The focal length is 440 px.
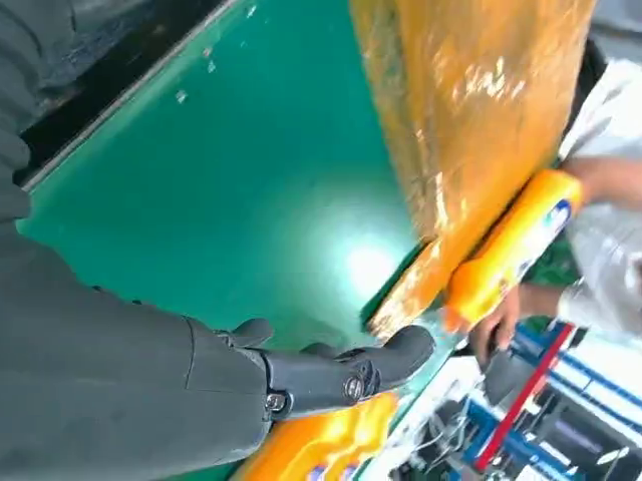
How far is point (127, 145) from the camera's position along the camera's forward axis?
0.216 m

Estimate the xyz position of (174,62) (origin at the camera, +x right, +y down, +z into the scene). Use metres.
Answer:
(-0.072, -0.087, 0.212)

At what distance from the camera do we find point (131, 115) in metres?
0.210

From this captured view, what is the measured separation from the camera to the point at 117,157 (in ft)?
0.705

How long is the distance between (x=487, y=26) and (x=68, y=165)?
1.101 feet

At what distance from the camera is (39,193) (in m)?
0.197

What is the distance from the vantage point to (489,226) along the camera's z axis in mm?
627

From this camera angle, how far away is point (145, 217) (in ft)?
0.794

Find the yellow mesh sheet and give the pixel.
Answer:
(471, 111)

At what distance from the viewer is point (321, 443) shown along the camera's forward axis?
15.81 inches

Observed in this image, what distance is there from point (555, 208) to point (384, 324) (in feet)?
0.993

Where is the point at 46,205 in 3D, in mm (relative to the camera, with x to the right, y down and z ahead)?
(-128, -16, 202)

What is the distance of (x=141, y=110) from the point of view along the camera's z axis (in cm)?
21.2

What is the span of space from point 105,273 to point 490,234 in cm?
53.2

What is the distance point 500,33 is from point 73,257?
379 mm
